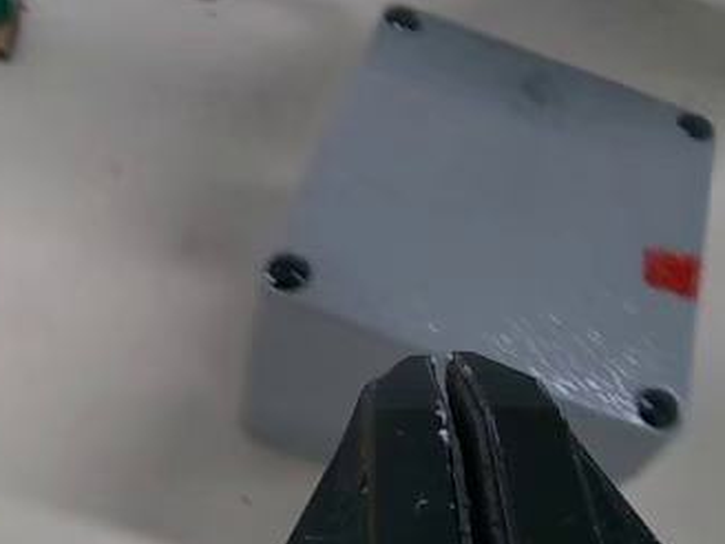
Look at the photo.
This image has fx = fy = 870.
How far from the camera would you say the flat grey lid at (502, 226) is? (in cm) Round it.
Roughly 15 cm.
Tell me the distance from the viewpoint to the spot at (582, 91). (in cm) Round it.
Roughly 17 cm.
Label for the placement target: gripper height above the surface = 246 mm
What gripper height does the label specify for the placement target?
246 mm
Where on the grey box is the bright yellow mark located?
The mark on the grey box is red rather than yellow, and it is near the right edge of the top.
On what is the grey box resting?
On a pale surface.
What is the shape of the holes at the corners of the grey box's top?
The holes at the corners are round.
